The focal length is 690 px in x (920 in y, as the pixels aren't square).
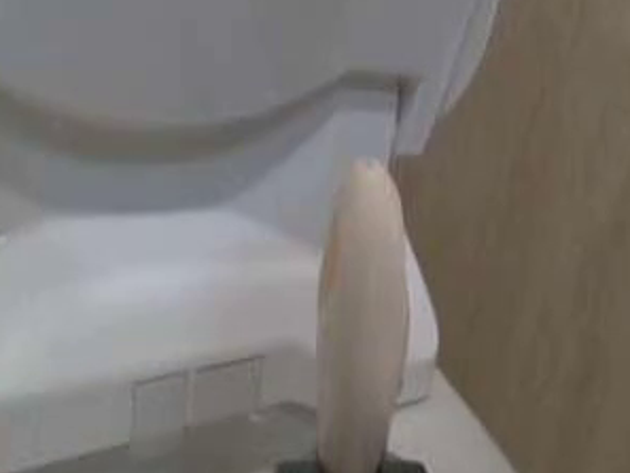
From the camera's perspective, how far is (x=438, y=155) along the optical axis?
87.9 centimetres

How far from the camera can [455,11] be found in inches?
15.97

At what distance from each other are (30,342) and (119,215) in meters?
0.071

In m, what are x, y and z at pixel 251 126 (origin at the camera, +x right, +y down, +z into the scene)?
(-0.035, -0.045, 0.378)

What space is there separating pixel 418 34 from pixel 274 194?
0.109 m

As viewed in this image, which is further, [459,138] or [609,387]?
[459,138]

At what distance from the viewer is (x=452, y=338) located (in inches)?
34.34

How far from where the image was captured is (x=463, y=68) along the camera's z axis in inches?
16.83

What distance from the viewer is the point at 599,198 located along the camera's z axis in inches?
27.48

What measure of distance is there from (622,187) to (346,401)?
58.3 cm

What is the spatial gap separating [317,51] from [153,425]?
16.7 centimetres

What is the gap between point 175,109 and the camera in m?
0.333

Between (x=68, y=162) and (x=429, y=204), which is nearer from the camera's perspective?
(x=68, y=162)

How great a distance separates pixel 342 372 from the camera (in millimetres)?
179

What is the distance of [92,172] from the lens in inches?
13.71

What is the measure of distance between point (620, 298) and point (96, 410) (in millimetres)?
546

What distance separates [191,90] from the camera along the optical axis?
333 millimetres

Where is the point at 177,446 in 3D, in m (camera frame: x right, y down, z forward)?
(-0.072, 0.083, 0.360)

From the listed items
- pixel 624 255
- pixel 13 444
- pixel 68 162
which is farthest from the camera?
pixel 624 255

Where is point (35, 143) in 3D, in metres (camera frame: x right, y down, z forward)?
(-0.131, -0.033, 0.325)

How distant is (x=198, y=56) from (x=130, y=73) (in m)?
0.032

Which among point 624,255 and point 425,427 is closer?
point 425,427

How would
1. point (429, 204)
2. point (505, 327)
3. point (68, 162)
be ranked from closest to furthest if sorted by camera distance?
point (68, 162) < point (505, 327) < point (429, 204)
